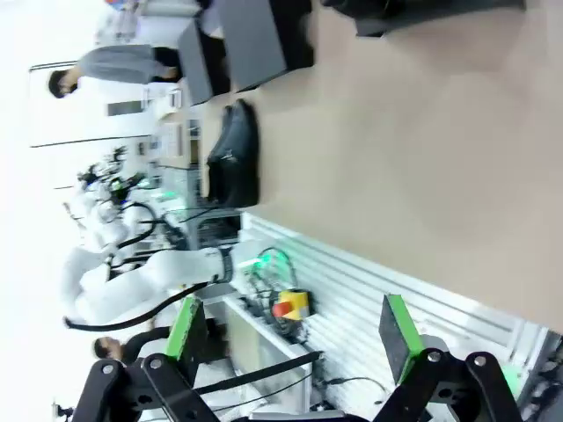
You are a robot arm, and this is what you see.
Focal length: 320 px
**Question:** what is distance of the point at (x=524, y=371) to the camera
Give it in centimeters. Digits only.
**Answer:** 35.0

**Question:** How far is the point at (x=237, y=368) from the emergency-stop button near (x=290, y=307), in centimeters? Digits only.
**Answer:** 70.3

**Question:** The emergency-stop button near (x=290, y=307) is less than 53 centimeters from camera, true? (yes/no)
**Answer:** no

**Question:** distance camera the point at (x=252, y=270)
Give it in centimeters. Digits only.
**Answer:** 105.8

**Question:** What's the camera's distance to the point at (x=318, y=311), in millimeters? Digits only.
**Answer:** 851

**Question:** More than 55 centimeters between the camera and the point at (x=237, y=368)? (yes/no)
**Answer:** yes

